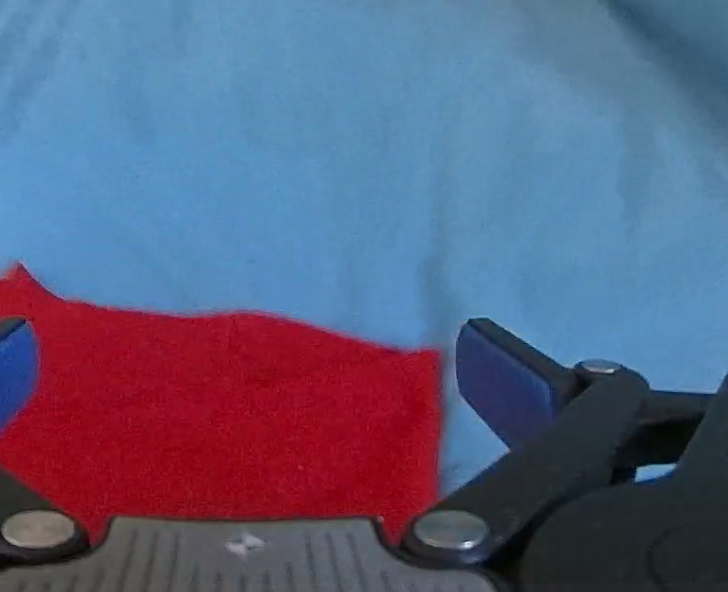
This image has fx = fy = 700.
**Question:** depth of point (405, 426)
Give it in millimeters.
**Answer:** 301 millimeters, roughly.

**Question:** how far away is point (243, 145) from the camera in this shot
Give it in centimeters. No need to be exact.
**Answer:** Looks like 47 centimeters.

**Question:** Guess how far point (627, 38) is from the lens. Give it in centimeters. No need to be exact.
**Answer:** It's about 52 centimeters away.

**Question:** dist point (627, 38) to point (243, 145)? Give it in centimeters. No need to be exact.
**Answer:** I get 32 centimeters.

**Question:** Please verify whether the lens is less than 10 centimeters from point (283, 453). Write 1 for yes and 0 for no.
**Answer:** 0

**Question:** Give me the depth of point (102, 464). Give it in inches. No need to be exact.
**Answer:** I'd estimate 11 inches.

